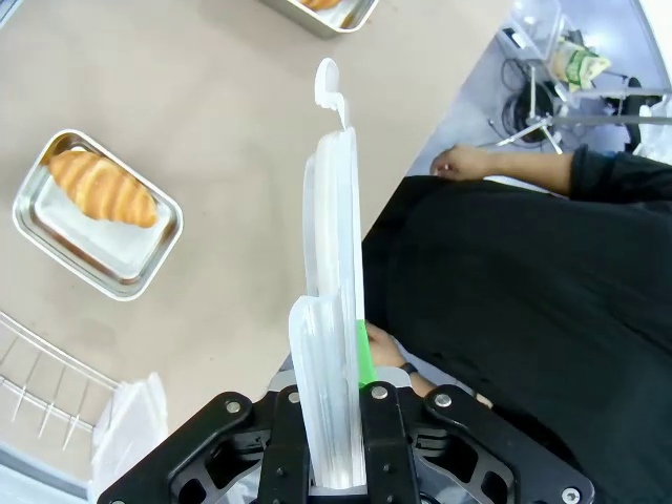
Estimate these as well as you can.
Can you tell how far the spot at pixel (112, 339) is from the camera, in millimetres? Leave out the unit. 427
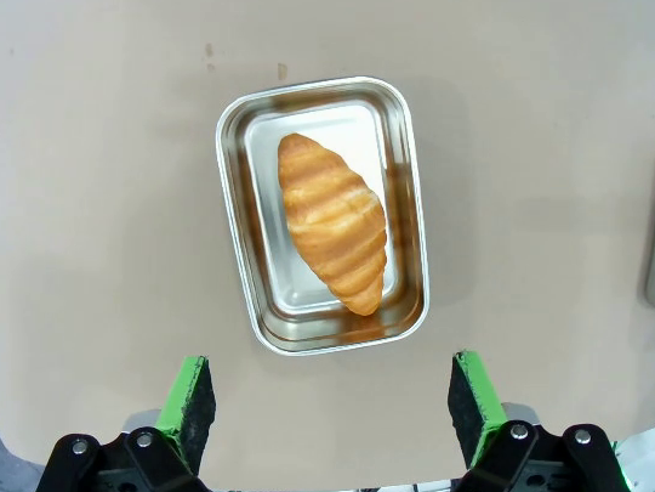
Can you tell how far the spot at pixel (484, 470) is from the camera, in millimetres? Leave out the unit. 80
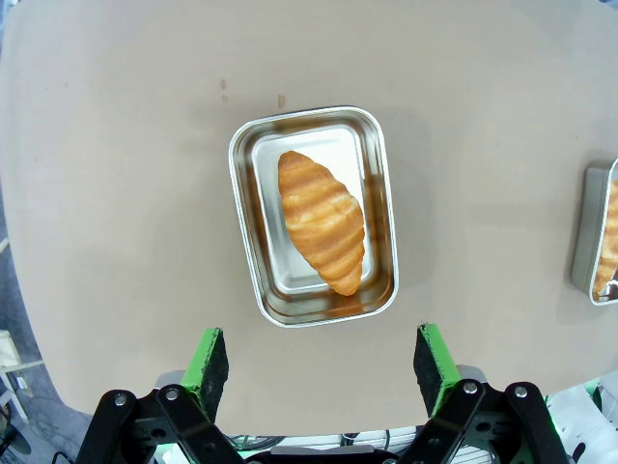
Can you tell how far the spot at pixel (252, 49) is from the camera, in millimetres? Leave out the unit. 298
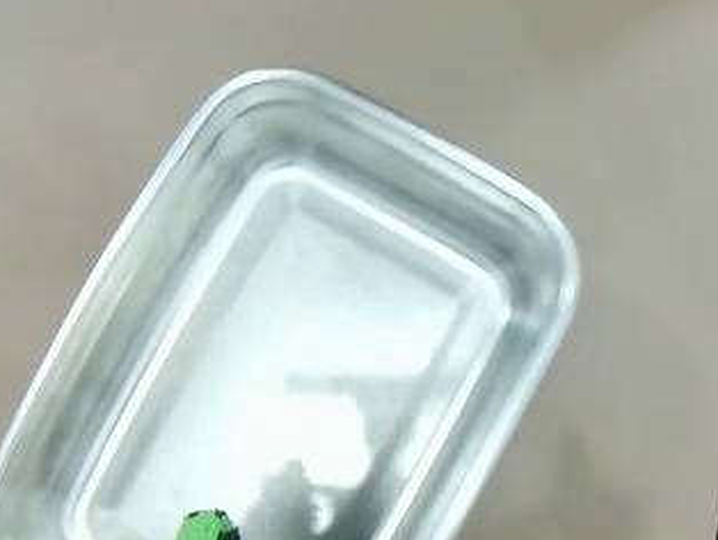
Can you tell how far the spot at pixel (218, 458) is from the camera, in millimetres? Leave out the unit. 281
